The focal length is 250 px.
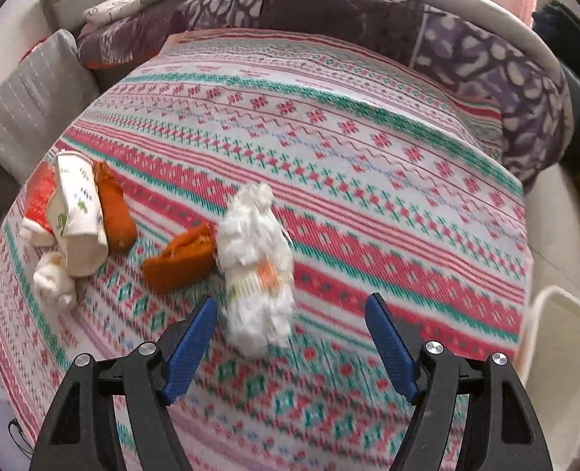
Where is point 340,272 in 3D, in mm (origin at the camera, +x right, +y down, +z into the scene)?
(29, 21, 140)

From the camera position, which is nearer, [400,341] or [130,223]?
[400,341]

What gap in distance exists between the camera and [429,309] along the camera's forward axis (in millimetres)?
124

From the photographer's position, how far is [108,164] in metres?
0.198

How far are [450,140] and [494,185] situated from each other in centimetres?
5.6

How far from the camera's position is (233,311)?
0.357 feet

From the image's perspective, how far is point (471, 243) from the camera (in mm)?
140

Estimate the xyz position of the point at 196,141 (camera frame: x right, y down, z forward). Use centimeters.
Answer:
(-8.2, -8.2, 19.4)

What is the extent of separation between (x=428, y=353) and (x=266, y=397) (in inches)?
3.50

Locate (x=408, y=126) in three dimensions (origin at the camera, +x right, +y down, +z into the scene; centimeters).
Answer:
(10.1, -9.3, 17.8)

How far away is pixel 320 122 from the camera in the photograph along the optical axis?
18.9 centimetres

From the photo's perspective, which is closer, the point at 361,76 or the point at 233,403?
the point at 233,403

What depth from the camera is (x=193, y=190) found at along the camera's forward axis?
0.172 meters

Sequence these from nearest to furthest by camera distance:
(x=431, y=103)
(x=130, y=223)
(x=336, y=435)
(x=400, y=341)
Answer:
(x=400, y=341) < (x=336, y=435) < (x=130, y=223) < (x=431, y=103)

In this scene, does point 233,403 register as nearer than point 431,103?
Yes

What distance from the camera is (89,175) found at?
145 mm

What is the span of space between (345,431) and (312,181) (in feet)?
0.523

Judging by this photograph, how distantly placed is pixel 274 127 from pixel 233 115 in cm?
4.4

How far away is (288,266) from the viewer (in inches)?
4.93

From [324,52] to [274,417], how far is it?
1.217 ft

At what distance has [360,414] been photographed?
103 mm

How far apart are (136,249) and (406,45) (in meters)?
0.403

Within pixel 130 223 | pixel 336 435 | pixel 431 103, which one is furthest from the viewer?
pixel 431 103
